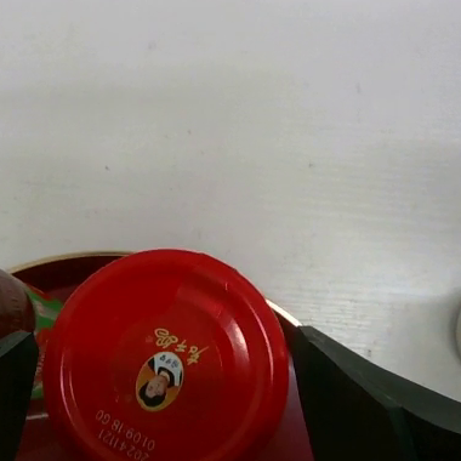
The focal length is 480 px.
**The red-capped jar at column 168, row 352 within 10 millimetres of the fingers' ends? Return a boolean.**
False

